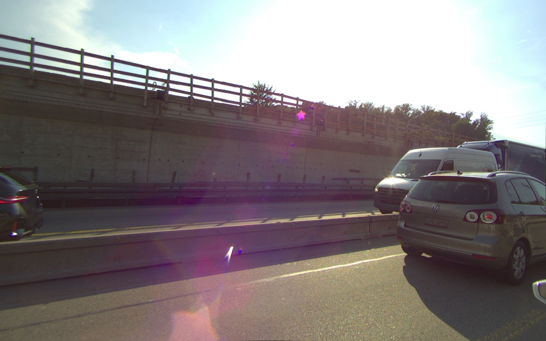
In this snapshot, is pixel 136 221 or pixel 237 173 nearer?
pixel 136 221

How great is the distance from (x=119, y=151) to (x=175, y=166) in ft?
8.80

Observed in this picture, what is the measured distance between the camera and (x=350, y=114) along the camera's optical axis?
20.1m

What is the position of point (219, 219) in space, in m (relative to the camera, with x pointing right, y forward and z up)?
(-1.60, 8.00, -1.30)

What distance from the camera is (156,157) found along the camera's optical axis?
14577 mm

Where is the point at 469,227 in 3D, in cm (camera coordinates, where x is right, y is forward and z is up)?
(242, 348, -66)

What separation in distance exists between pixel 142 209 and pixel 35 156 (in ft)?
20.9

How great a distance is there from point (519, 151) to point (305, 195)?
16.5 m

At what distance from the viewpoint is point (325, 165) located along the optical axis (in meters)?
20.7

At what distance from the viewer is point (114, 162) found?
13619 mm

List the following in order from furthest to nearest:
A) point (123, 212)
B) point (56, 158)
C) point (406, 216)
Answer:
point (56, 158) → point (123, 212) → point (406, 216)

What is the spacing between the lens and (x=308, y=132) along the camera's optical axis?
60.2 ft

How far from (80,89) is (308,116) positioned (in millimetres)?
12235

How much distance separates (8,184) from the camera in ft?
13.5

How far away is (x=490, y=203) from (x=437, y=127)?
2598cm

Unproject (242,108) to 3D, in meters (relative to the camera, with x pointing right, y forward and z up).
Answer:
(-1.88, 15.94, 3.49)

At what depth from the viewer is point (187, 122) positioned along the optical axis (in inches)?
571

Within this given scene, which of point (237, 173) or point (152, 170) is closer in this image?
point (152, 170)

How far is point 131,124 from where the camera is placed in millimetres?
13730

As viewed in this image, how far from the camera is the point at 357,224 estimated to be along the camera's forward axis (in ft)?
21.3

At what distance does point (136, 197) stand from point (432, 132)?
83.3 feet

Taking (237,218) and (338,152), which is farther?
(338,152)

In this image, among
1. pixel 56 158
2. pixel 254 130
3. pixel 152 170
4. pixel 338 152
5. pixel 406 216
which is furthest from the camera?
pixel 338 152
